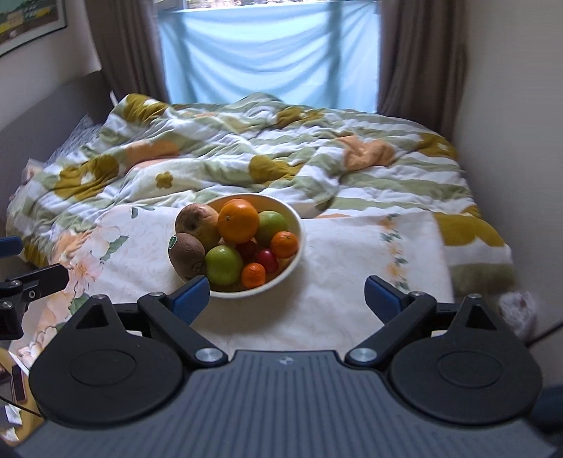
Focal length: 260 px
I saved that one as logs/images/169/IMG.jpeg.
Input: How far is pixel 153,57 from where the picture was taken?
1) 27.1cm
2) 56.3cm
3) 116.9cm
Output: 3
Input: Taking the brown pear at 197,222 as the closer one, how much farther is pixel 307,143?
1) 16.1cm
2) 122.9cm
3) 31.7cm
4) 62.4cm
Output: 4
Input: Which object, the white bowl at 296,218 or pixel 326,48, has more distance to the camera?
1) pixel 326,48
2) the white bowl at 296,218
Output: 1
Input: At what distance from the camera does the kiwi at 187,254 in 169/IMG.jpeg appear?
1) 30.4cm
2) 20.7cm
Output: 1
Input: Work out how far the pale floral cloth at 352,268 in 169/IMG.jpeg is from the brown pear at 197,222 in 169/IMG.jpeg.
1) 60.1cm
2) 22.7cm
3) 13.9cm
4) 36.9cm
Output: 2
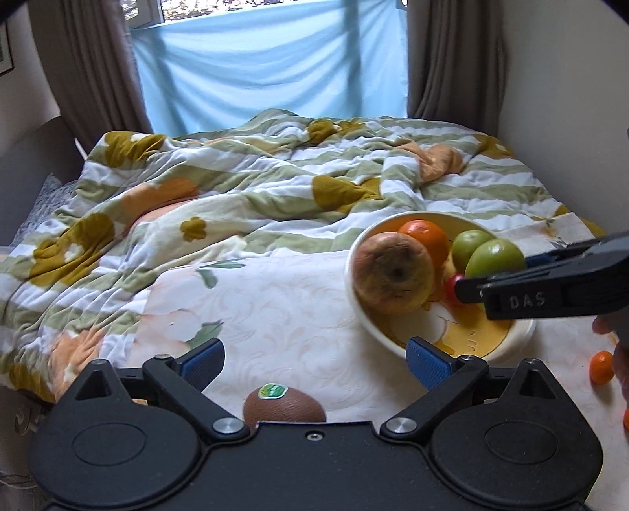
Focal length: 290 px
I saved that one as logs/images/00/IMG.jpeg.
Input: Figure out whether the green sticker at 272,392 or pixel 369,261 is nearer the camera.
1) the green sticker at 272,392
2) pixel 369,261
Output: 1
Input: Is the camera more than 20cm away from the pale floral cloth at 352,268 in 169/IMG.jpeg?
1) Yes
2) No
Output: 1
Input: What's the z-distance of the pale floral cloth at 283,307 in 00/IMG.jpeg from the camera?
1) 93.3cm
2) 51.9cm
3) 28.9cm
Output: 3
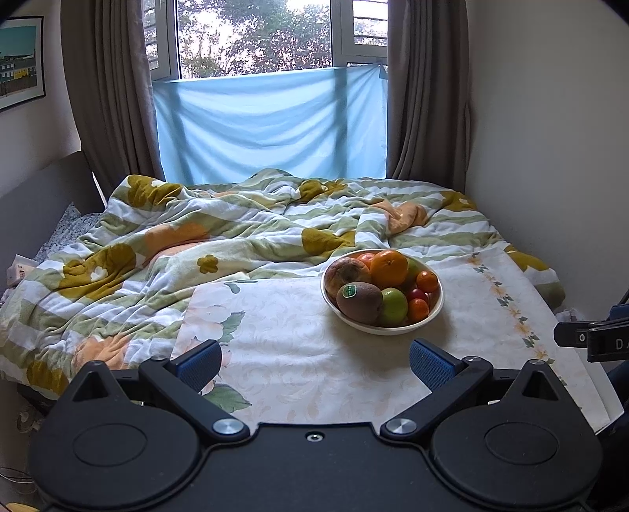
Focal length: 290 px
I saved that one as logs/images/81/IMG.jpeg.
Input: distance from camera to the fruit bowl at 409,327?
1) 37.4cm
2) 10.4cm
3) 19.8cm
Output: 1
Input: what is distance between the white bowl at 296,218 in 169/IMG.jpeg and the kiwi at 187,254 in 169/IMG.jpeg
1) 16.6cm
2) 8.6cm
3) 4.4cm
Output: 1
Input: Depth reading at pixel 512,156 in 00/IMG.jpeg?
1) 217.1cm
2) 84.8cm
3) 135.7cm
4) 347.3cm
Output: 2
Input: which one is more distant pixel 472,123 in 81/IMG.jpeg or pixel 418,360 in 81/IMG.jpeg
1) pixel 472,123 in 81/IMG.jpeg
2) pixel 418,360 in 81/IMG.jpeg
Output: 1
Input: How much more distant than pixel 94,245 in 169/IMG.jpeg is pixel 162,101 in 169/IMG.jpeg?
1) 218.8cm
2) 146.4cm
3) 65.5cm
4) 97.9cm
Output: 4
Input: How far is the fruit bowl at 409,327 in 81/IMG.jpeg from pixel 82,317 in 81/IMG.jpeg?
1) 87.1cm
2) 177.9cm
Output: 1
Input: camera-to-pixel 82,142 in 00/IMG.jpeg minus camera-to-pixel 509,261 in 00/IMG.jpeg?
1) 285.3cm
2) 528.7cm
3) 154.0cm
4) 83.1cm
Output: 4
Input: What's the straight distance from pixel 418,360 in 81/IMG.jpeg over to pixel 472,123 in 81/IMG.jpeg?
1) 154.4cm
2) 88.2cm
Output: 1
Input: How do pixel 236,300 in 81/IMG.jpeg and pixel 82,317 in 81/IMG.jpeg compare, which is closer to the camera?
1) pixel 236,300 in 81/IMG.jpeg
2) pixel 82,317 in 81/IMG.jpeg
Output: 1
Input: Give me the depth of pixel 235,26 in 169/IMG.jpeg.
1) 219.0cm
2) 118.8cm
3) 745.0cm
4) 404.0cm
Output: 2
